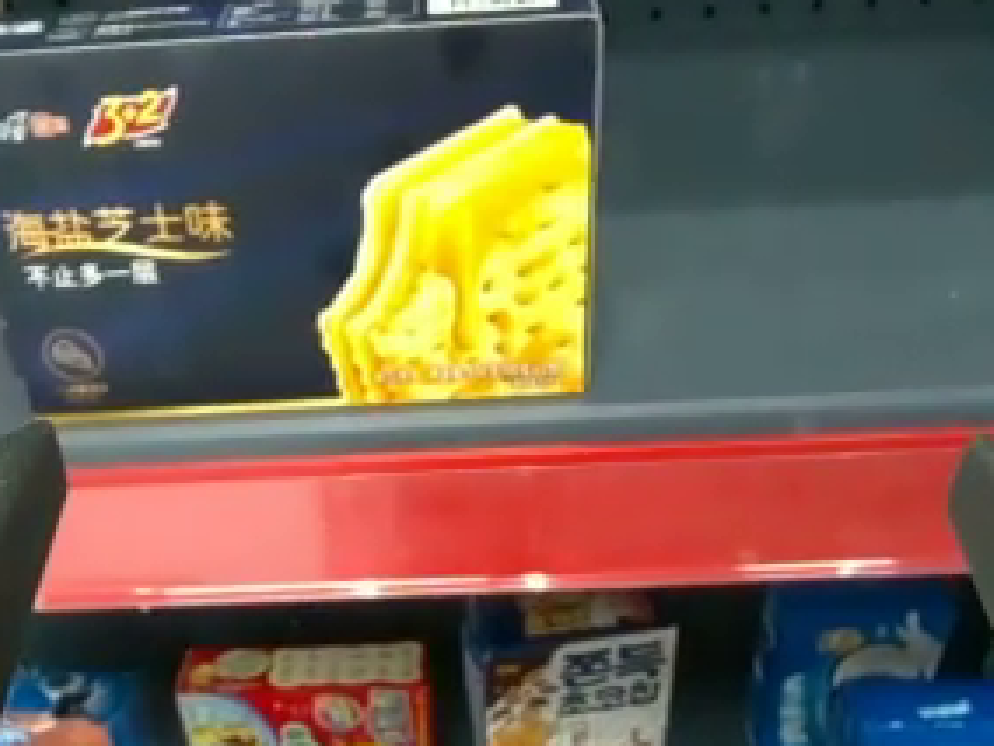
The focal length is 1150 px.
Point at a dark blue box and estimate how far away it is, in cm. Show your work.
Position in the image: (281, 173)
Opposite edges: (263, 2), (285, 404)
Span in the image = √((285 − 263)² + (404 − 2)²) = 403 px
Real span ≈ 10.1 cm
Distance from the camera = focal length × real span ÷ span in the image = 1150 × 10.1 ÷ 403 = 28.8 cm
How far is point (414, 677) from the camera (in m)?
0.637
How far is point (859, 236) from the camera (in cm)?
34.9
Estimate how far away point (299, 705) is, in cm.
65.0
